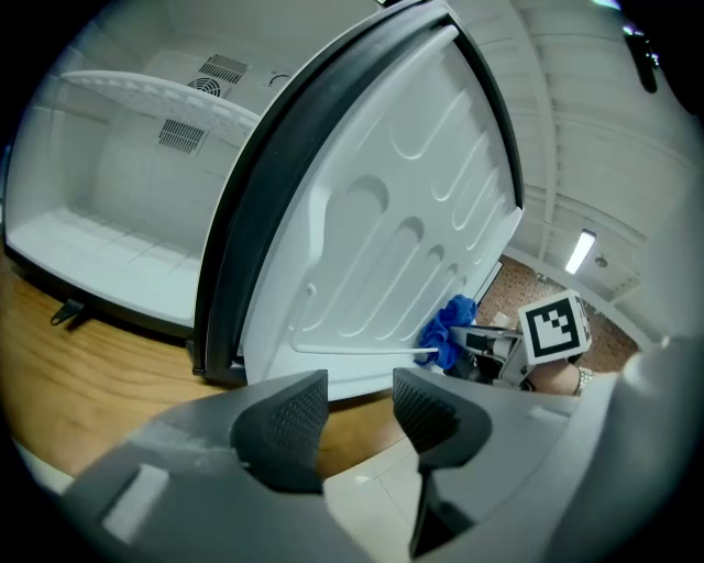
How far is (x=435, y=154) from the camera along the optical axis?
4.84 inches

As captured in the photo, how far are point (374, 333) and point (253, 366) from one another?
0.494 ft

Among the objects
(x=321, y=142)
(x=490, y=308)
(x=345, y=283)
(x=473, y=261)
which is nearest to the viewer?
(x=321, y=142)

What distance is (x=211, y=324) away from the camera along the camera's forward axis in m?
0.101

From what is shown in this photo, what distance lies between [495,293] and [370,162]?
12.454 ft

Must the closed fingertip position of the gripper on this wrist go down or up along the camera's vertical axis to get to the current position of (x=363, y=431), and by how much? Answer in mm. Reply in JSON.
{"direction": "down", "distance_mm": 146}

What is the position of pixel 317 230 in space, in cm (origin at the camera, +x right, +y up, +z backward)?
(-1.8, 2.5, -7.1)

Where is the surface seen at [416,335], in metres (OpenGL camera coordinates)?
(0.104, -0.090, -0.282)

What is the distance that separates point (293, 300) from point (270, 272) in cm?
4.5

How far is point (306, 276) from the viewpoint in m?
0.068

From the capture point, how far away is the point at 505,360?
15.3cm

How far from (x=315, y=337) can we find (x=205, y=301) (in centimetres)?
10.9

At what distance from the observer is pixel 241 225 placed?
82 millimetres

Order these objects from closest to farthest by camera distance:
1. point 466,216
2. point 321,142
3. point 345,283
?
point 321,142
point 345,283
point 466,216

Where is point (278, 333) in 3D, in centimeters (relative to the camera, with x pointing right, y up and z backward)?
(-4.4, -2.6, -8.4)

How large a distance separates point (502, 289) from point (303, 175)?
3842 mm

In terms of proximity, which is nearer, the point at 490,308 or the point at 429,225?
the point at 429,225

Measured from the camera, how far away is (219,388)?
0.441 feet

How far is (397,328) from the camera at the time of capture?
0.238 m

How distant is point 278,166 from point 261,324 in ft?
0.314

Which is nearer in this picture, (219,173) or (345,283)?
(345,283)

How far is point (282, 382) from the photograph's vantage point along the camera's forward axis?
76 millimetres

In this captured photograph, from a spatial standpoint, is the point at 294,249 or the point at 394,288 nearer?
the point at 294,249

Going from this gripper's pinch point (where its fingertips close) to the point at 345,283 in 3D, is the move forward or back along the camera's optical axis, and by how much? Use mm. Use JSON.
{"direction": "forward", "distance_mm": 43}

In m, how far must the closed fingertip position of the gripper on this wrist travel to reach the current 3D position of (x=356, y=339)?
0.098

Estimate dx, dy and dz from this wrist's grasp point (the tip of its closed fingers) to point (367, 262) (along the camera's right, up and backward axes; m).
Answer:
(0.001, 0.075, -0.042)

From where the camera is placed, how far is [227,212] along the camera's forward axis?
77mm
